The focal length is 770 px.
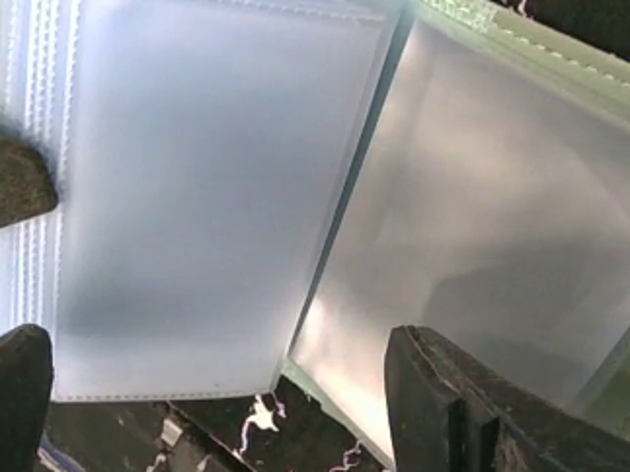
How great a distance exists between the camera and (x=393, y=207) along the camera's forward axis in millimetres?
160

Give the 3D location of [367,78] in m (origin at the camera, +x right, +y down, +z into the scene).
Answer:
(0.010, -0.029, 0.144)

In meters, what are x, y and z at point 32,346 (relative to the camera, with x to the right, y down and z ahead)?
(-0.050, 0.020, 0.132)

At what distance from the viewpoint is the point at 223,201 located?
0.481 ft

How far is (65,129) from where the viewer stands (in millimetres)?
128

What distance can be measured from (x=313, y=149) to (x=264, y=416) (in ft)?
0.368

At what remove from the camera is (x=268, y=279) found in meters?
0.164

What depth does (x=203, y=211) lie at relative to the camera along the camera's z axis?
146mm

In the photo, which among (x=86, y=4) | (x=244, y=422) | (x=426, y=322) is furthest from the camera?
(x=244, y=422)

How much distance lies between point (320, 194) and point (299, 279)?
2.2 cm

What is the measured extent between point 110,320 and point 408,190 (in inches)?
2.60

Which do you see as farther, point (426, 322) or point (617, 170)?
point (426, 322)

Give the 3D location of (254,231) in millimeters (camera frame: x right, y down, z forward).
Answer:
(-12, -1, 154)

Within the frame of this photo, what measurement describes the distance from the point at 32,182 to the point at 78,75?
0.83 inches

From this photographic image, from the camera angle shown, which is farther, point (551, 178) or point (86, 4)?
point (551, 178)

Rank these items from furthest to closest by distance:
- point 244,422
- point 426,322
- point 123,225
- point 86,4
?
1. point 244,422
2. point 426,322
3. point 123,225
4. point 86,4

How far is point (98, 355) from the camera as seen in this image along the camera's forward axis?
15.8cm

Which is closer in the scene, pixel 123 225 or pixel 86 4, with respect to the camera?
pixel 86 4

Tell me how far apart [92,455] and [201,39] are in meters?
0.220

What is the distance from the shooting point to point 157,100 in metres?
0.129

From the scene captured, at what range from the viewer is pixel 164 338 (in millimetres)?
161

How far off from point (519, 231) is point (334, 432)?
0.097 metres

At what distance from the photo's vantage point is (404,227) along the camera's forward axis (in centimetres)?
16.0
